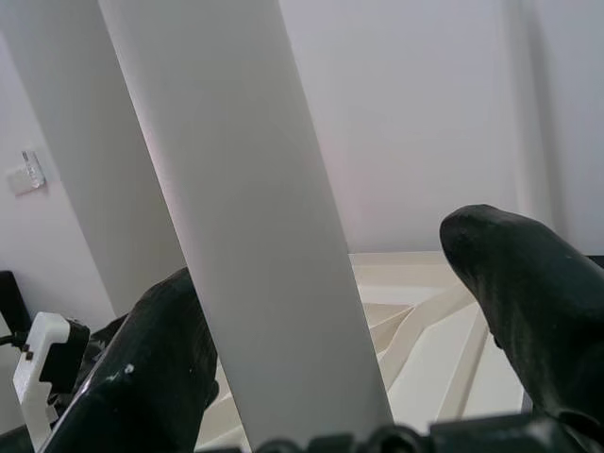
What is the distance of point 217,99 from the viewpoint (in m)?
0.067

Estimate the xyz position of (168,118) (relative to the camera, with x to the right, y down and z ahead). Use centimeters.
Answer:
(-2.3, -1.8, 6.7)

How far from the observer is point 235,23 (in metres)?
0.068

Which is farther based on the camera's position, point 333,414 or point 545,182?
point 545,182

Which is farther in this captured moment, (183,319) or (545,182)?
(545,182)

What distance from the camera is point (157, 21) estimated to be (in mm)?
65

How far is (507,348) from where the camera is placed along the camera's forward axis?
7.6 centimetres

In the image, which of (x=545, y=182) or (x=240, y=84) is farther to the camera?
(x=545, y=182)

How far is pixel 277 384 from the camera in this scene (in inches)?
2.96

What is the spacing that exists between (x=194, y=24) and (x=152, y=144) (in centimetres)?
2.2

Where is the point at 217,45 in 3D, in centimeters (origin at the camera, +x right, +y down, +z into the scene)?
(-1.5, -3.1, 6.7)

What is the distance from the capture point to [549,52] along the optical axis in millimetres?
446

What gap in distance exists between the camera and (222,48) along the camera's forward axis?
67mm

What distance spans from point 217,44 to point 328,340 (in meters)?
0.059

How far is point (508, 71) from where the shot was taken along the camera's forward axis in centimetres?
46.5

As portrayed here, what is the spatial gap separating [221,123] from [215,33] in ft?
0.051

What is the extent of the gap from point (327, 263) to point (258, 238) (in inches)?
0.62

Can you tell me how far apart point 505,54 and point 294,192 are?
0.505m

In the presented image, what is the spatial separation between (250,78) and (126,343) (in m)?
0.051

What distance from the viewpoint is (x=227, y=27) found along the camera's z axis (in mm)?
68

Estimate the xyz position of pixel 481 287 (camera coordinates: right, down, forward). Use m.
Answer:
(0.039, 0.014, 0.084)
